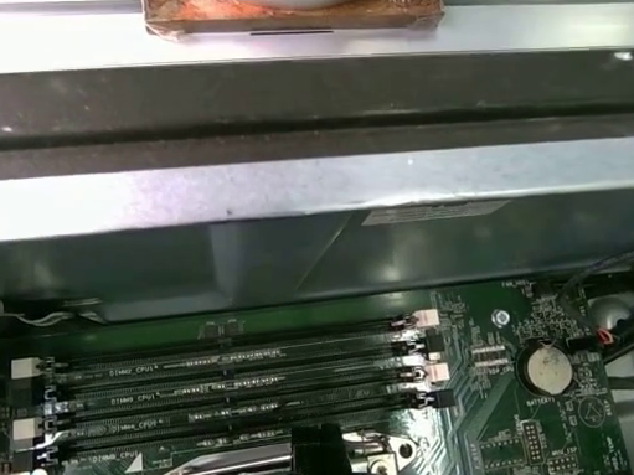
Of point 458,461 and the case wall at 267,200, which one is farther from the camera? It would be point 458,461.
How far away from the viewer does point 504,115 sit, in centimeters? About 6.2 cm.
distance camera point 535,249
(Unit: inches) I'd estimate 6.7 in.
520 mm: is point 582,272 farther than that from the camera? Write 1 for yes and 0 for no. 0
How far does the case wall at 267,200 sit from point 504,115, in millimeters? Somewhere around 31 mm.
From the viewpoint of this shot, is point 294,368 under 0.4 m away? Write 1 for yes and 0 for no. 1
